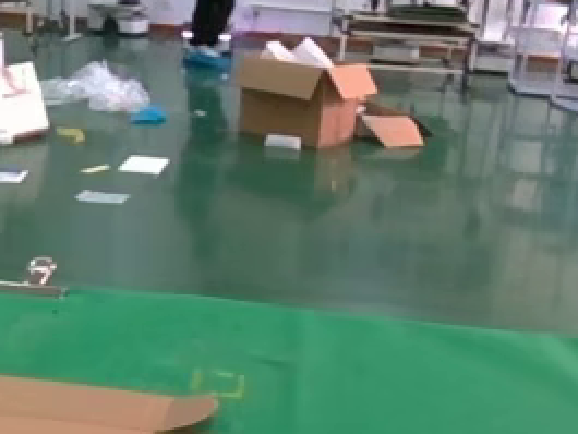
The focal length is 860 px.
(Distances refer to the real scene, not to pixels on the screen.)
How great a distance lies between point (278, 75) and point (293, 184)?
70.8 cm

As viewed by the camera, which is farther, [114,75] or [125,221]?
[114,75]

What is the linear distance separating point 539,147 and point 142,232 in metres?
2.275

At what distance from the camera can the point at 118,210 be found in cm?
317.1

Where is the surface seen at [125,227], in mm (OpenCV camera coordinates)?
(-580, 41, 3018)

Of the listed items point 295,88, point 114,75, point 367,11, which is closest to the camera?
point 295,88

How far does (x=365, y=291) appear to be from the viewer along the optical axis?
269.5cm

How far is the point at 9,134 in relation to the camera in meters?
3.742

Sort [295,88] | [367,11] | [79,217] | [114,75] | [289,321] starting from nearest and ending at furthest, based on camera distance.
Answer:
[289,321], [79,217], [295,88], [114,75], [367,11]

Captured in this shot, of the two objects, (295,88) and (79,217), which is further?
(295,88)

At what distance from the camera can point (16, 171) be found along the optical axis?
11.402 feet

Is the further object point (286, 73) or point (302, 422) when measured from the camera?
point (286, 73)

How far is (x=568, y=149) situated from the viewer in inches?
174.06

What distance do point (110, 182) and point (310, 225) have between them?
84.8cm

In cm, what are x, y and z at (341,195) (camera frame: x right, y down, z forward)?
(20.9, -8.3, 352.7)

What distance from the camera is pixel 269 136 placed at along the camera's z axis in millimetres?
4128

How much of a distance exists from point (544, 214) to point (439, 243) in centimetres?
63.7

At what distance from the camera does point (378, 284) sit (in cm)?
275.5

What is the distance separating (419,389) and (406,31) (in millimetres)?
5132

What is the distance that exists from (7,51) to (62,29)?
0.722 metres

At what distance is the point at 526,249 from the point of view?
3.142m

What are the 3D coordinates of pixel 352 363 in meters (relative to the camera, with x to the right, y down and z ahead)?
(0.049, 0.115, 0.667)

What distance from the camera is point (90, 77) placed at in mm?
4628
